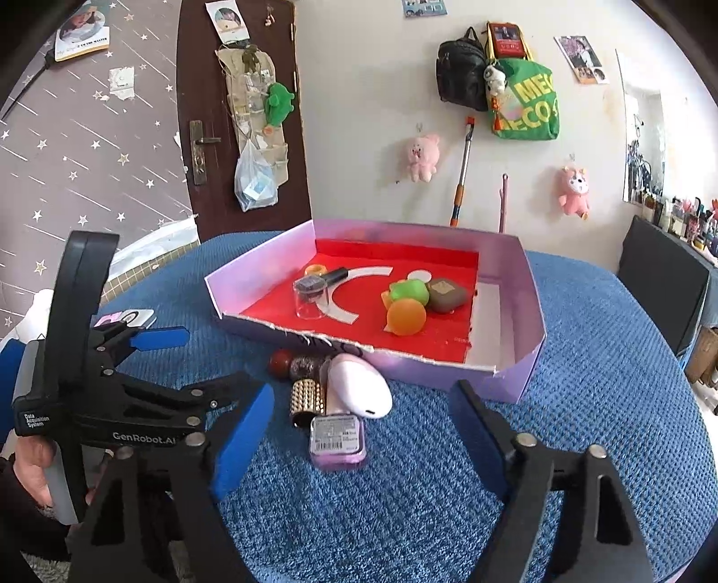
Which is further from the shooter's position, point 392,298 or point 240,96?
point 240,96

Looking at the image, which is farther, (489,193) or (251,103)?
(489,193)

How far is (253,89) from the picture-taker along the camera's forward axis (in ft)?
2.81

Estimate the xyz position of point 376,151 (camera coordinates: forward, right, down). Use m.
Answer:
(1.236, 0.084, -0.816)

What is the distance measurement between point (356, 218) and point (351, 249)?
1151mm

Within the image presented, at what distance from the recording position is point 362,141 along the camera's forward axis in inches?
48.43

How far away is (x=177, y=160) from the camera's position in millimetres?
653

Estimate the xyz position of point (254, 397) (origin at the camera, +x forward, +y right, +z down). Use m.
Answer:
(0.094, -0.039, 0.032)

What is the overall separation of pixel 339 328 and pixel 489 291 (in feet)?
0.65

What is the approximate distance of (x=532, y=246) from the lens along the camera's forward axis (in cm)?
116.3

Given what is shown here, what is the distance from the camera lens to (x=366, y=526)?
0.12 metres

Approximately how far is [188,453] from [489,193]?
4.593 feet

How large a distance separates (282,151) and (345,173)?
1.232 feet

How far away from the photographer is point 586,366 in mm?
197

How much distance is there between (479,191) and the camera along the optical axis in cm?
114.4

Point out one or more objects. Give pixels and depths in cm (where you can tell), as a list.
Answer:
- purple nail polish bottle (335, 442): 15.6 cm
- purple tray (529, 313): 19.9 cm
- dark chair (664, 286)
- pink case (359, 386): 17.3 cm
- gold studded cap (307, 398): 18.3 cm

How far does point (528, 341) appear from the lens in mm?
185

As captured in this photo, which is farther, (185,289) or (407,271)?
(185,289)
